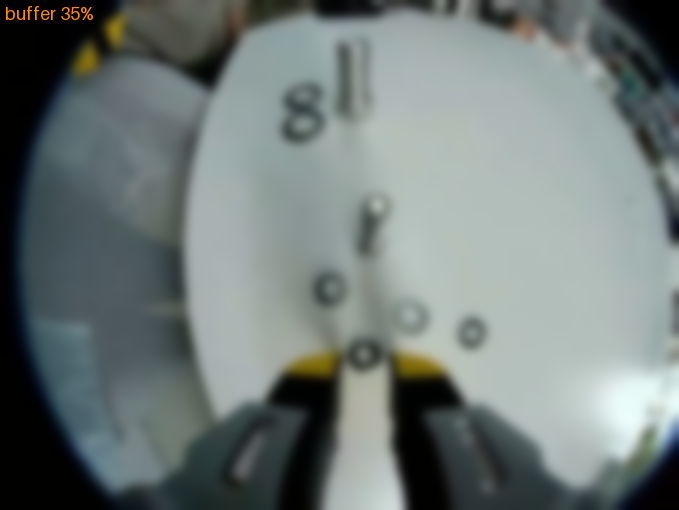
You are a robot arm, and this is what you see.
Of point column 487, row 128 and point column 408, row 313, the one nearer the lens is point column 408, row 313.
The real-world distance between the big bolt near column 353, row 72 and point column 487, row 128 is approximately 12.7 centimetres.
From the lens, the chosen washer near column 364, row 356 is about 12.4 centimetres away.
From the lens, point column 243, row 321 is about 12.9 centimetres away.
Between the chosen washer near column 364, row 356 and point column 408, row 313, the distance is 3.7 centimetres.
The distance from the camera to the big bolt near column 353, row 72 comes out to 10.9 centimetres.
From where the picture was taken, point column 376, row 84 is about 16.2 centimetres away.
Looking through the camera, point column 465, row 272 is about 13.1 centimetres away.
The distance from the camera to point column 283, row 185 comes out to 14.5 centimetres.
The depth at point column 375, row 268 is 13.3 centimetres.
